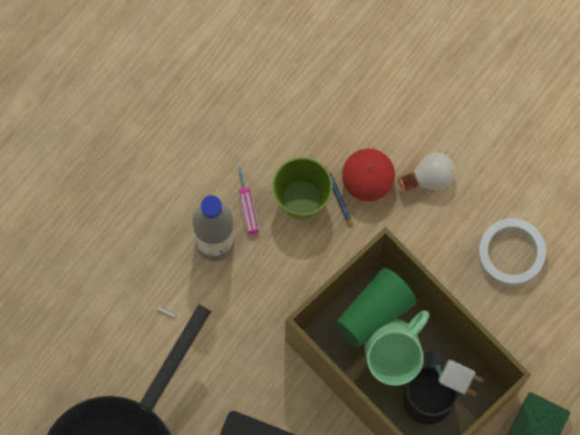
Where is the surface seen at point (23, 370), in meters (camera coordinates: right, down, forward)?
(-0.403, 0.230, 3.146)

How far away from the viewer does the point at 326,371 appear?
3.05m

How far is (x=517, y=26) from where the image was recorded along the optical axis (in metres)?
3.29

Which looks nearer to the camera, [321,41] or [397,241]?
[397,241]

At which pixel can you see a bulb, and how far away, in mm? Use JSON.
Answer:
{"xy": [430, 173], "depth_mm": 3173}

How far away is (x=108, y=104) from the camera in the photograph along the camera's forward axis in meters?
3.25

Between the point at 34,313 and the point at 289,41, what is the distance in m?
0.58

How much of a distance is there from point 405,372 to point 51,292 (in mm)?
562

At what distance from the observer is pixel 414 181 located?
3.19m

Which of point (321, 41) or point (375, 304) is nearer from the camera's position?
point (375, 304)

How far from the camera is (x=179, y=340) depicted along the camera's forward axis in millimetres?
3025

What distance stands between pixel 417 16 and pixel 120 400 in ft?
2.55

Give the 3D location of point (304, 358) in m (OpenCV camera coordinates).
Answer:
(0.021, 0.212, 3.134)

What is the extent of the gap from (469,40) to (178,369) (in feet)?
2.27

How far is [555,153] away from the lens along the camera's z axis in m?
3.24

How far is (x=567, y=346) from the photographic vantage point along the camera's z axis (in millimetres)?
3165

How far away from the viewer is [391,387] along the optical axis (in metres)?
3.14

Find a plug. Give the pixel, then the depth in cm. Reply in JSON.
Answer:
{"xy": [459, 378], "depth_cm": 302.2}
